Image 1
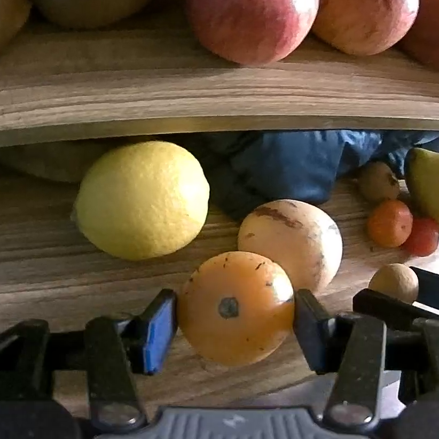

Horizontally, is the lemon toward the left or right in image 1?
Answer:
left
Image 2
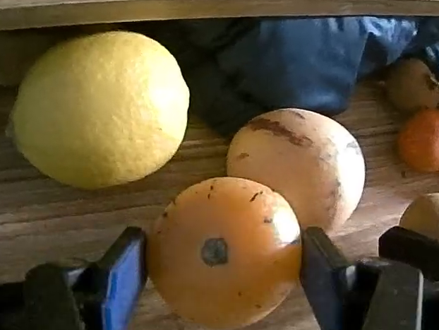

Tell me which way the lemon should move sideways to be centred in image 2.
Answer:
right
